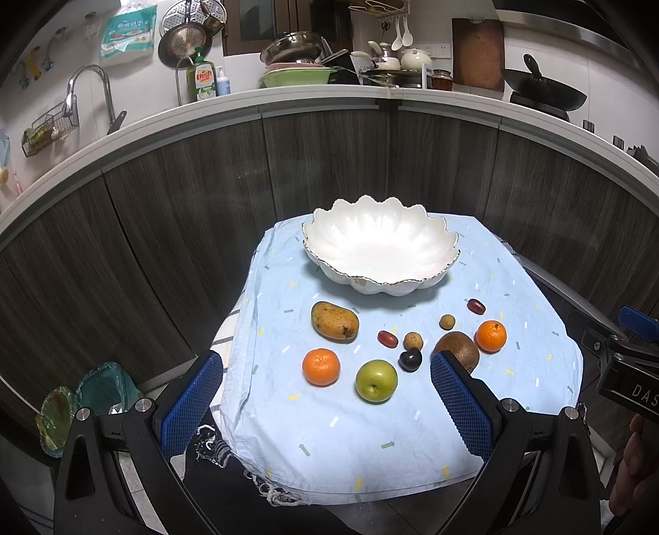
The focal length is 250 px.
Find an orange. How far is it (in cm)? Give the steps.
Position in the image: (321, 366)
Endpoints: (302, 367), (340, 367)
Apparent span = 340 - 302 = 38 px
Physical span ≈ 4.4 cm
Depth = focal length × physical span / apparent span = 250 × 4.4 / 38 = 28.9 cm
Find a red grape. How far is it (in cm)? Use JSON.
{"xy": [387, 338], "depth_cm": 32.4}
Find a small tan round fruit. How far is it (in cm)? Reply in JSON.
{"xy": [413, 341], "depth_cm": 30.6}
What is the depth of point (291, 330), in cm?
35.4
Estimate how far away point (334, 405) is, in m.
0.265
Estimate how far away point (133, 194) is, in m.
0.414
